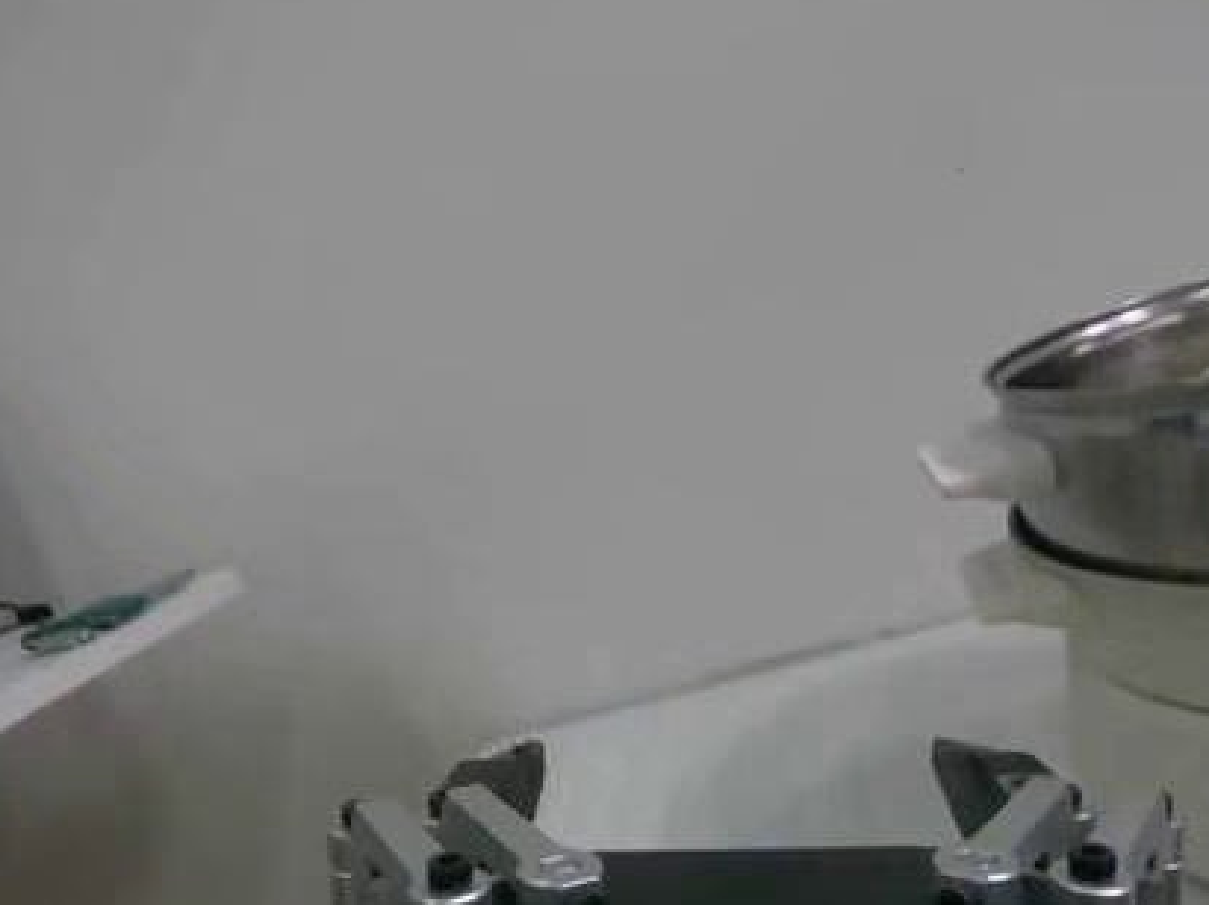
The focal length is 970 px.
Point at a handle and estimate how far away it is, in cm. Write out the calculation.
Pixel: (992, 464)
Edge pixels: (921, 458), (1051, 458)
Size in pixels = 1051 - 921 = 130 px
Actual size ~ 5.6 cm
Depth = focal length * actual size / size in pixels = 970 * 5.6 / 130 = 41.8 cm
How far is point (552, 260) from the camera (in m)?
0.708
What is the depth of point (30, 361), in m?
0.742
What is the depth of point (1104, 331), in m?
0.514
